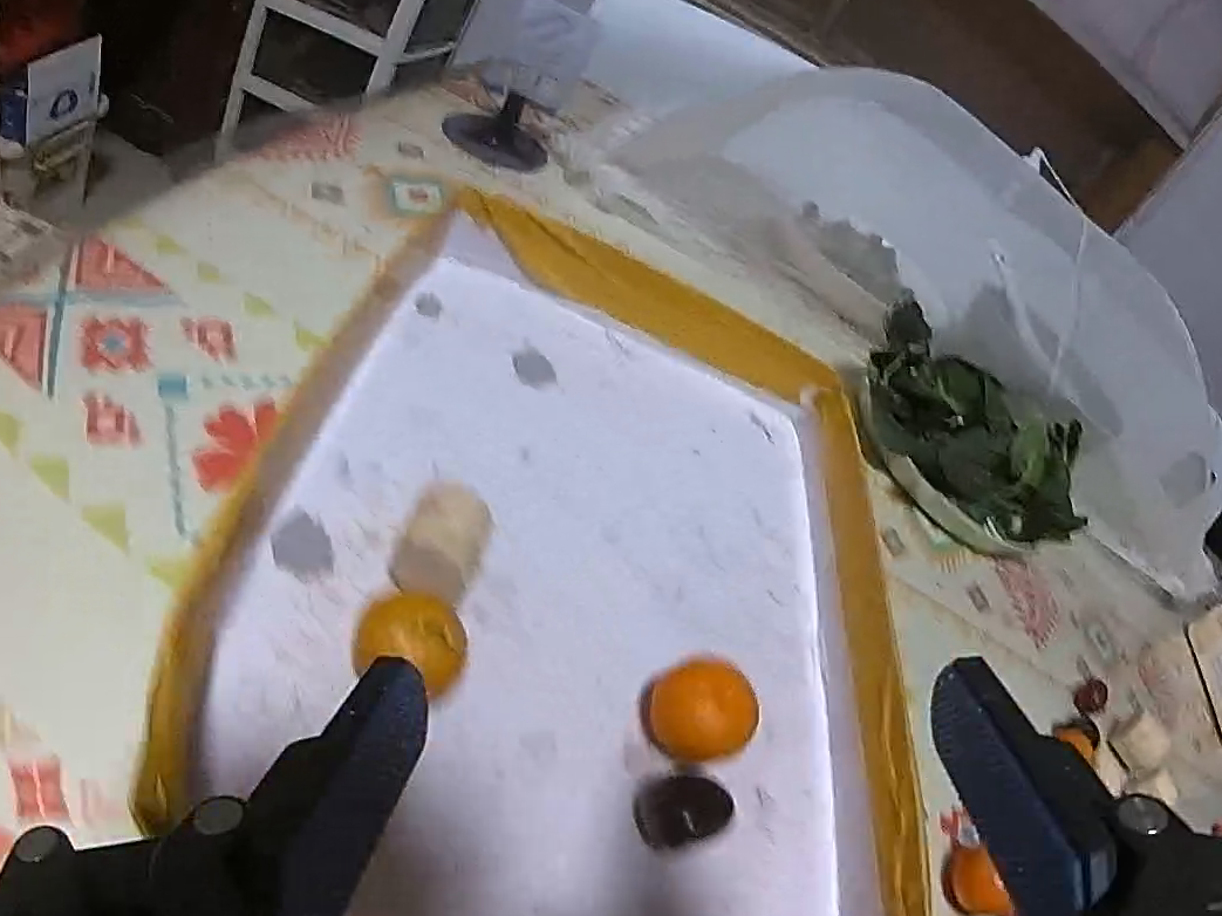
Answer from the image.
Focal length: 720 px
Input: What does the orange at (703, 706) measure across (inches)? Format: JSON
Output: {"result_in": 1.4}
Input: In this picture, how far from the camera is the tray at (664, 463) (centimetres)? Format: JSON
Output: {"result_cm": 32.9}
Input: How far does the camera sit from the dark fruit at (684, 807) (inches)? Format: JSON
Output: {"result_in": 7.7}
